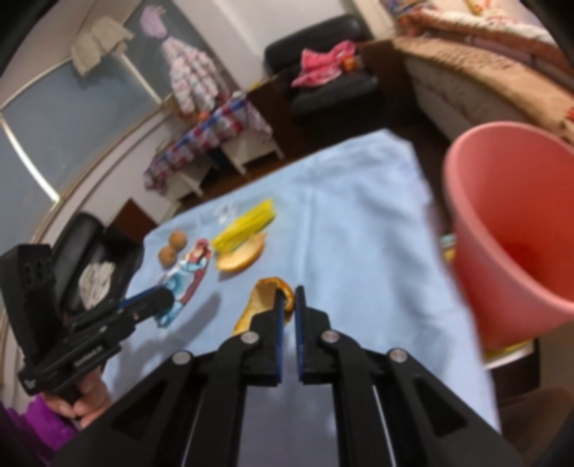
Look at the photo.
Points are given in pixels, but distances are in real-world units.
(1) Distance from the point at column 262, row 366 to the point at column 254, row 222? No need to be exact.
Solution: 21 cm
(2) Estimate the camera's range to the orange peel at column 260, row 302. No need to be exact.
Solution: 13 cm
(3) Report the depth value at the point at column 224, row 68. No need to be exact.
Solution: 145 cm
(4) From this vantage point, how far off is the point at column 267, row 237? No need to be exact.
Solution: 27 cm
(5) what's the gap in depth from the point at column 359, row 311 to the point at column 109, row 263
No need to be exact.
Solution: 86 cm
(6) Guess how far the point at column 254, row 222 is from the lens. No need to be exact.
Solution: 27 cm
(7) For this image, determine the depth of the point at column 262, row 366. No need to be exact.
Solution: 7 cm
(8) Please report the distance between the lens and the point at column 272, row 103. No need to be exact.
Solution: 112 cm
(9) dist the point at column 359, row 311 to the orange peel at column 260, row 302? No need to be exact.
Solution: 8 cm
